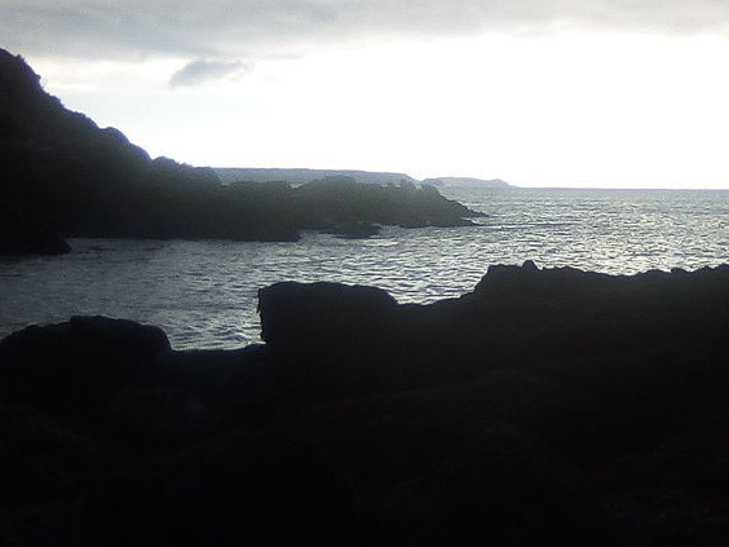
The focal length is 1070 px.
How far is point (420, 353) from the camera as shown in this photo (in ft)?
57.3

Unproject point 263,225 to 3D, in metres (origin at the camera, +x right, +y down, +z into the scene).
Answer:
(-6.75, -3.26, 73.76)

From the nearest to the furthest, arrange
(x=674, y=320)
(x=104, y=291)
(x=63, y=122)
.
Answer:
(x=674, y=320), (x=104, y=291), (x=63, y=122)

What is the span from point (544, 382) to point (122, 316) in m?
21.8

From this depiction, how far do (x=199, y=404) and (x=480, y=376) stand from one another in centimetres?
392

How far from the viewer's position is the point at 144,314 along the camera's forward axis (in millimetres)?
34508

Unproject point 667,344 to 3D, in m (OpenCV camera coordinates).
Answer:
(4.43, 1.05, 15.34)

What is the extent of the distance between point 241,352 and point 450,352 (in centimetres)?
381

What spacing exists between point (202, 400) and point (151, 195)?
5625cm

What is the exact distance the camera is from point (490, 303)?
19.2m

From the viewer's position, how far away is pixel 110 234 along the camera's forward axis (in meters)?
69.1

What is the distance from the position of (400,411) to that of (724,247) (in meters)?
61.8

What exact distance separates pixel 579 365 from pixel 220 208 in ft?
196

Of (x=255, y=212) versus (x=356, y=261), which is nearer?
(x=356, y=261)

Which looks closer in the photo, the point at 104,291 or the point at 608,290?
the point at 608,290

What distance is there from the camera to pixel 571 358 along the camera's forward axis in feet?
53.4

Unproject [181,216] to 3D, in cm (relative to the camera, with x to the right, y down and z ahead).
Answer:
(-1173, -373, 7145)

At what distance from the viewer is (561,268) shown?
21.6 metres

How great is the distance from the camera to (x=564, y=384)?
14620 millimetres

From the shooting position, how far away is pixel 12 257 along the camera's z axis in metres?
49.5

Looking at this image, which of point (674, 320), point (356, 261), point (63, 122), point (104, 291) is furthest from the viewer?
point (63, 122)

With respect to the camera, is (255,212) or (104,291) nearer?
(104,291)

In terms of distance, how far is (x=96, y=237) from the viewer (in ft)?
223
